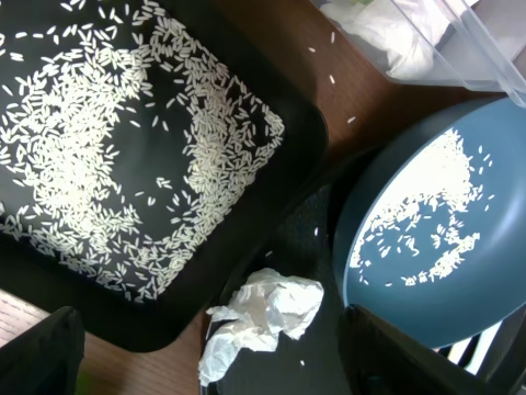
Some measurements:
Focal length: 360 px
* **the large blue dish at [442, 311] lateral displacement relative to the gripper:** right: 0.20 m
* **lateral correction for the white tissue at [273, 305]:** right
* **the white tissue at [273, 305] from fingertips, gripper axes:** right: 0.04 m / down: 0.10 m / forward: 0.11 m
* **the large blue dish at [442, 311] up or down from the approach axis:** down
